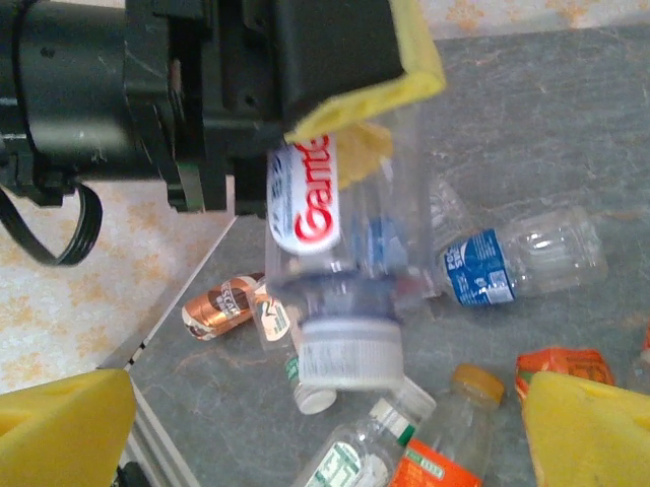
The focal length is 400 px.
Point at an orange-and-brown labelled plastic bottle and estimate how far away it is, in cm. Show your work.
Location: (215, 311)
Edge pixels: (217, 286), (237, 324)
Span in pixels = √((237 − 217)² + (324 − 286)²) = 43 px
Real span ≈ 5.6 cm
Distance = focal length × real span / span in pixels = 400 × 5.6 / 43 = 52.1 cm
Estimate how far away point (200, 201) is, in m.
0.150
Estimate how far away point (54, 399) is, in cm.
7.4
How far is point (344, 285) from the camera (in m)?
0.118
